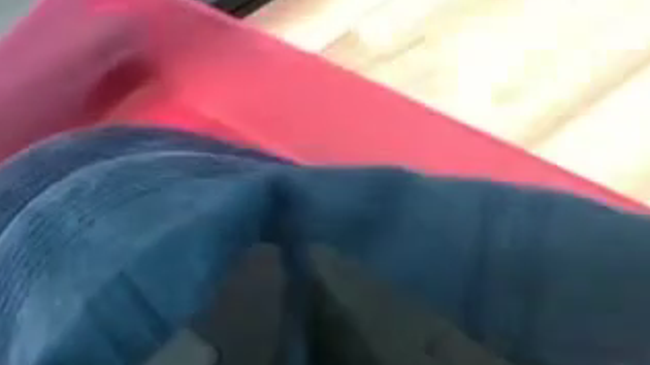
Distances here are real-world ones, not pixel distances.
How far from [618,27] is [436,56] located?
0.072 meters

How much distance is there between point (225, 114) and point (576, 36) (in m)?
0.146

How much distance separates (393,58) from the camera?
29.1cm

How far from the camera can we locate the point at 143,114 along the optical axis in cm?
27.7

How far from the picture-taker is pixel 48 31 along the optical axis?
0.780 feet

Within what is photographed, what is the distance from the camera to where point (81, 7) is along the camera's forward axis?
240mm

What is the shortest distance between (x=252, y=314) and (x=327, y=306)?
12 mm

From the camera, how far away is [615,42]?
0.925 ft

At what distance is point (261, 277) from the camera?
0.298 ft

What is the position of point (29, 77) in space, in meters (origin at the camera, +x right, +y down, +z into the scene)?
(-0.111, -0.040, 0.238)

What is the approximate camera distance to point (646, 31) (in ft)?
0.929

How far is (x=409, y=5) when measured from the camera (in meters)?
0.305

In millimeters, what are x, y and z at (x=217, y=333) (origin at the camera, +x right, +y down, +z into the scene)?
(-12, 17, 73)

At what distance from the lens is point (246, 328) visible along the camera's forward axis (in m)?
0.075

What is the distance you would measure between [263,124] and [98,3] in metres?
0.078

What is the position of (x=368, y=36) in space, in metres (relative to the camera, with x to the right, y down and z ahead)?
(0.018, -0.065, 0.298)
